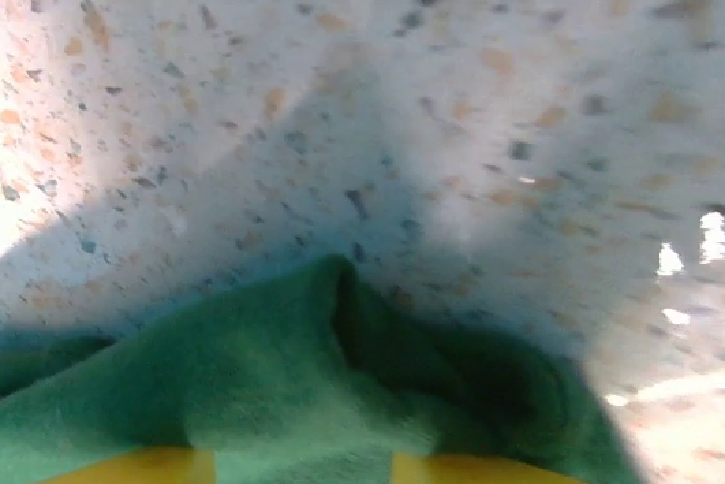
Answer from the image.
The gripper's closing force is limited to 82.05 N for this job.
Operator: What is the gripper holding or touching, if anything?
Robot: Apparently a green cloth
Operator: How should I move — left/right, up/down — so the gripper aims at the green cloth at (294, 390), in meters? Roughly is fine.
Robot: left: 0.00 m, up: 0.02 m
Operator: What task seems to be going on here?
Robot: The gripper seems to be handling a piece of fabric on a speckled surface, perhaps to pick it up, fold it or wipe with it.
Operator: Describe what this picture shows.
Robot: A crumpled green cloth lies on a pale surface speckled with orange and dark flecks, with two yellow gripper fingers at the bottom edge and patches of bright light and shadow.
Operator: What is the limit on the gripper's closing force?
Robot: The closing force is limited to 82.05 N.
